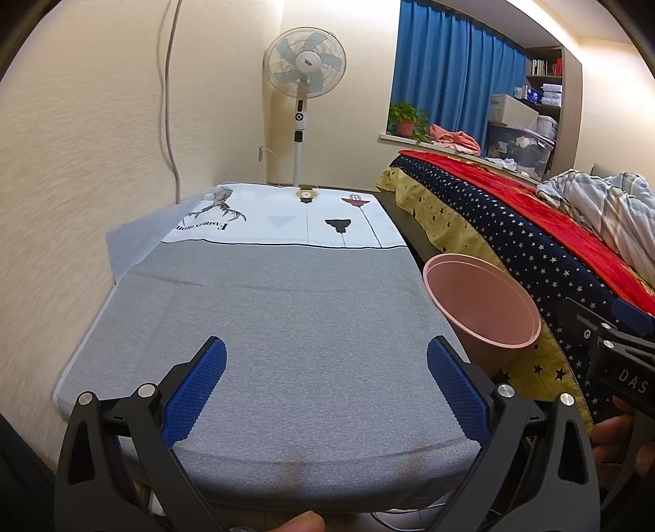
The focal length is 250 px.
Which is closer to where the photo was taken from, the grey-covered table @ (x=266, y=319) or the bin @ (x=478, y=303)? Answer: grey-covered table
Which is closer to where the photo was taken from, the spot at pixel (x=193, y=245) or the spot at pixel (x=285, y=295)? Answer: spot at pixel (x=285, y=295)
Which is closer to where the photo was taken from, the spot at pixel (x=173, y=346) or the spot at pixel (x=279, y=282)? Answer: spot at pixel (x=173, y=346)
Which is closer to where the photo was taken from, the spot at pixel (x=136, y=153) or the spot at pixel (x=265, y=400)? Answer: spot at pixel (x=265, y=400)
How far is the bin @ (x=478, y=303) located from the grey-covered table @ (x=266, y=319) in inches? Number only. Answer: 17.7
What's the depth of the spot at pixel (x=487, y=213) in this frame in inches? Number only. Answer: 20.1
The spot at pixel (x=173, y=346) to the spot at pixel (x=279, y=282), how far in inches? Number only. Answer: 6.6
